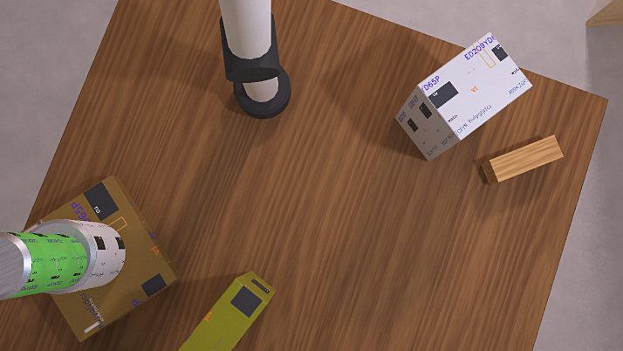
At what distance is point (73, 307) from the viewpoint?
29.01 inches

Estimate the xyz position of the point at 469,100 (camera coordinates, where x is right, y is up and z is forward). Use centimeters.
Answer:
(15.8, 7.4, 62.6)

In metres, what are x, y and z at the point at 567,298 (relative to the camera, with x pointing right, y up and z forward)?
(0.563, -0.270, 1.377)

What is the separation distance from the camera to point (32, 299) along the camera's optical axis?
768mm

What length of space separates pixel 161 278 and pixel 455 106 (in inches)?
15.17

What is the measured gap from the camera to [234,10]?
0.467m

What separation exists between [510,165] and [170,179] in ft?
1.350

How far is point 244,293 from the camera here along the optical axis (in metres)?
0.599

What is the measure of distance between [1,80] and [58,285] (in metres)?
1.001

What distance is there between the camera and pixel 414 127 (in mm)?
738

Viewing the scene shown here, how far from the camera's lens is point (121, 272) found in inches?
29.19

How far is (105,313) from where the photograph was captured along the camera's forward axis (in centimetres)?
73.6

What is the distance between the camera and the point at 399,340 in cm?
76.5

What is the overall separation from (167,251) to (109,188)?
102 millimetres

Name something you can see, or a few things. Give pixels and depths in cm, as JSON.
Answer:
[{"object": "box", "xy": [226, 322], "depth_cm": 59.6}, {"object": "block", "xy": [522, 160], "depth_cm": 75.1}, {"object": "can", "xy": [23, 264], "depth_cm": 50.0}]
